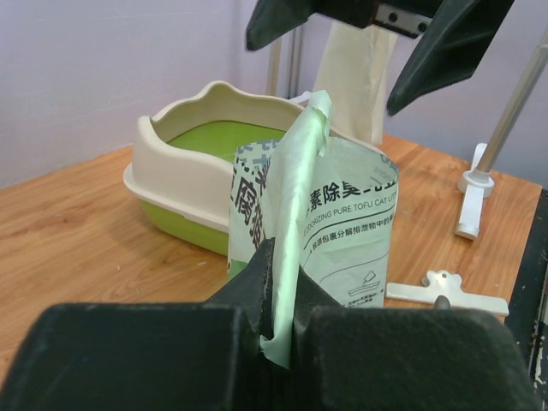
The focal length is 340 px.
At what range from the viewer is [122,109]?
64.9cm

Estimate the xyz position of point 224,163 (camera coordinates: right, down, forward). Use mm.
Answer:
(-60, -50, 369)

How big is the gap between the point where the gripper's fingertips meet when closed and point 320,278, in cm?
7.0

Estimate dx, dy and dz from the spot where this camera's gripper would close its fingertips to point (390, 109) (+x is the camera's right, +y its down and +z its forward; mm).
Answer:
(53, -66, 9)

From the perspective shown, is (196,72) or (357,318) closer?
(357,318)

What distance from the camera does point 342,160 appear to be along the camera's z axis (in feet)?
0.724

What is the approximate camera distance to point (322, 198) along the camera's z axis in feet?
0.649

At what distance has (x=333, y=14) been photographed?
223 millimetres

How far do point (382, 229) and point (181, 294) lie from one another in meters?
0.276

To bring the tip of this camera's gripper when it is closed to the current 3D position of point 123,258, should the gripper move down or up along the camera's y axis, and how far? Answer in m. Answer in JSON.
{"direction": "down", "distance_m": 0.047}

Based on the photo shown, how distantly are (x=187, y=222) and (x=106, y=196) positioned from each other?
0.216 meters

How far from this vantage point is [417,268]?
46.2cm

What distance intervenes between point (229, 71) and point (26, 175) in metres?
0.491

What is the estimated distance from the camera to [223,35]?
0.762 meters

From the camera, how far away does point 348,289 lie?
0.732 ft

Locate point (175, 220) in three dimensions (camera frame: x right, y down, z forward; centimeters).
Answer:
(-13.2, 1.5, 42.8)

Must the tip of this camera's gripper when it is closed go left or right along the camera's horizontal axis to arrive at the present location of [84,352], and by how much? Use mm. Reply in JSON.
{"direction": "left", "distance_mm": 17}

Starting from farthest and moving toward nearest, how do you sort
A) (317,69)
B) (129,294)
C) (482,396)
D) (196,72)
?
(317,69) → (196,72) → (129,294) → (482,396)

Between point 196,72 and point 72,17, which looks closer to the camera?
point 72,17

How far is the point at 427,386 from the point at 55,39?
26.40 inches

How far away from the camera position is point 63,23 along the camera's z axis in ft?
1.696

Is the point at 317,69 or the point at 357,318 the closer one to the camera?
the point at 357,318

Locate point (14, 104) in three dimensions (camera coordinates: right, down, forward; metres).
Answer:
(-0.409, -0.162, 0.512)

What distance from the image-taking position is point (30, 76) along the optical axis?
0.513 metres

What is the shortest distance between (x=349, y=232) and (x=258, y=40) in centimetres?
12.4

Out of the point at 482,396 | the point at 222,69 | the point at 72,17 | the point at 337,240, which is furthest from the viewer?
the point at 222,69

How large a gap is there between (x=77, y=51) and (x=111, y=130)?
0.148 m
